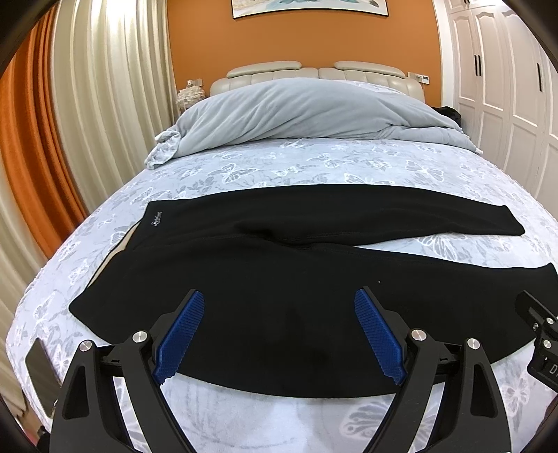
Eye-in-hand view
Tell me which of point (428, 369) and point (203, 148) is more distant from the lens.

point (203, 148)

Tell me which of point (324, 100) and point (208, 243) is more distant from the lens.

point (324, 100)

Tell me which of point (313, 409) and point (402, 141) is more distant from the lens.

point (402, 141)

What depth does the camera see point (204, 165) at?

67.9 centimetres

